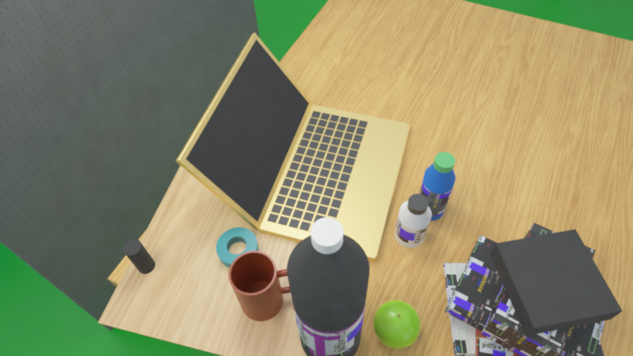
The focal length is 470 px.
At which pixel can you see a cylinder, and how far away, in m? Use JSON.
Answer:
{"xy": [139, 256], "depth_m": 0.709}

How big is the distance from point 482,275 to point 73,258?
37.75 inches

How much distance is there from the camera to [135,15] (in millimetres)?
1058

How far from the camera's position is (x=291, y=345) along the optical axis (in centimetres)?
67.9

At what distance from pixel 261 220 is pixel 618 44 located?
0.88m

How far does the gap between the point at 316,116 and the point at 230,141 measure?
223 millimetres

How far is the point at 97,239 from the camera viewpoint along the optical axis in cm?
120.3

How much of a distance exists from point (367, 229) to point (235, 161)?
24.2 centimetres

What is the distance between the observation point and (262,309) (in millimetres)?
663

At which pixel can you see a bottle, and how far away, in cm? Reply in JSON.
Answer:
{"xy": [328, 289], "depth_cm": 46.1}

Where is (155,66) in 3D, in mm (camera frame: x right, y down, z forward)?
(-404, -280, 1174)

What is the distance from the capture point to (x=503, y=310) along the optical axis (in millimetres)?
593

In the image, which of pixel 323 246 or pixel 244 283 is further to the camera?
pixel 244 283

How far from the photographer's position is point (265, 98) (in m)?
0.84

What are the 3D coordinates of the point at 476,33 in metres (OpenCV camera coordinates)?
(0.368, -0.332, 1.078)

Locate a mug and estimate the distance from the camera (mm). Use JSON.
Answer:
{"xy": [255, 279], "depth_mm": 725}

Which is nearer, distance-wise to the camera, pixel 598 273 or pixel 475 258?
pixel 598 273

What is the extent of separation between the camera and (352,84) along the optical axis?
0.99m

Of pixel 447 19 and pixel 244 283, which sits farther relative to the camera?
pixel 447 19

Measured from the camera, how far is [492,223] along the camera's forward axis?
2.584ft
